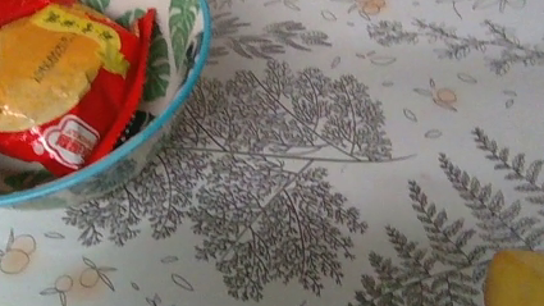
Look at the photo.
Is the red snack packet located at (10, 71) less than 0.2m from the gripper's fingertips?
Yes
